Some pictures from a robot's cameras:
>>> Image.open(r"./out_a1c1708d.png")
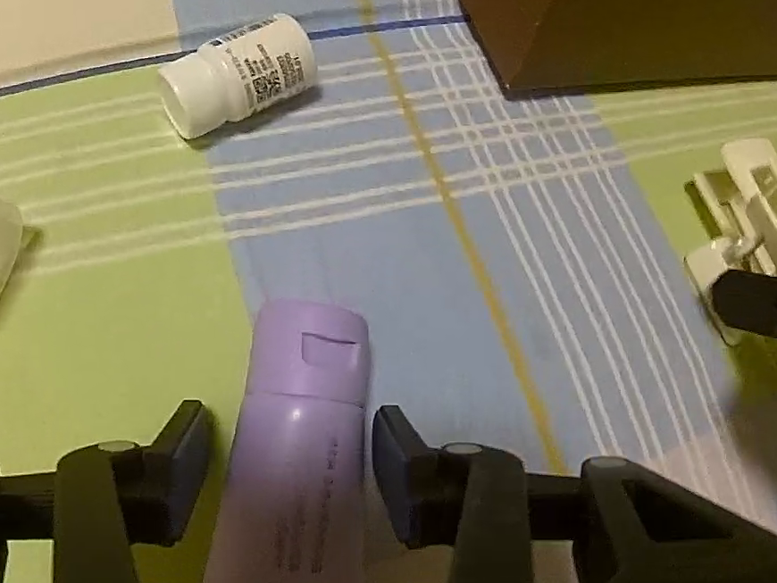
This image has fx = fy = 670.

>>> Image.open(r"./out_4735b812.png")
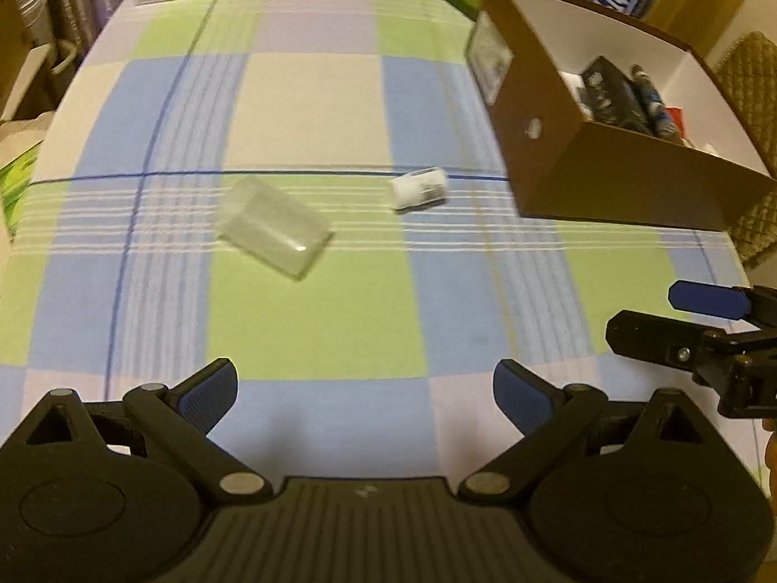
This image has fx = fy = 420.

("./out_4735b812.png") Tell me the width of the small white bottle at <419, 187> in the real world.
2.9 cm.
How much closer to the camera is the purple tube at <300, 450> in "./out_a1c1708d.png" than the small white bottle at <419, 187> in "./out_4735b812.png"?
18.8 cm.
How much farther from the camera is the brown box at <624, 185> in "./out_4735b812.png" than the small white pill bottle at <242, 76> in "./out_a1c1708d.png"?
11.7 cm.
